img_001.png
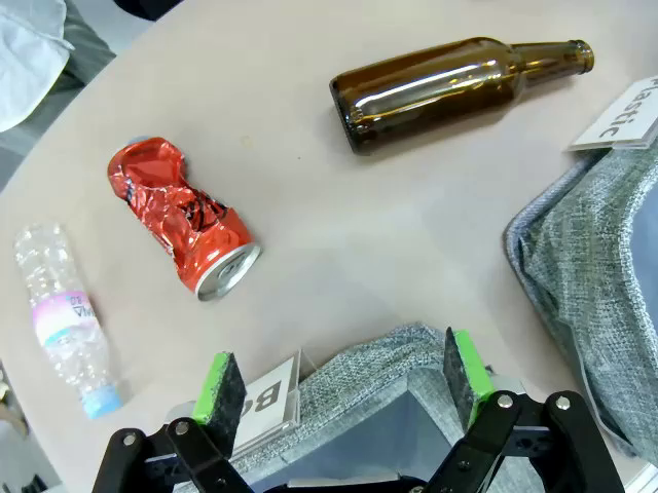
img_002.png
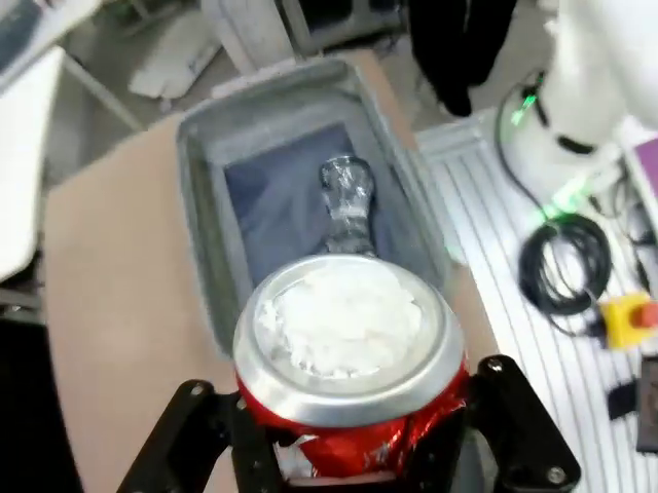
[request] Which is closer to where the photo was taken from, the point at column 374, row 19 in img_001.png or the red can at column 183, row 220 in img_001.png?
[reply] the red can at column 183, row 220 in img_001.png
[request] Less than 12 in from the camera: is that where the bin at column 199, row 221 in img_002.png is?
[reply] no
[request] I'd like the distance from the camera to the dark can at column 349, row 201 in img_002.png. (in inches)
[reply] 14.7 in
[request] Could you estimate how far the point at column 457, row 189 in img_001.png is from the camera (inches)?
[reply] 9.4 in
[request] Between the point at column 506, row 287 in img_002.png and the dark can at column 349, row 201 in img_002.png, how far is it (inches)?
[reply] 11.5 in
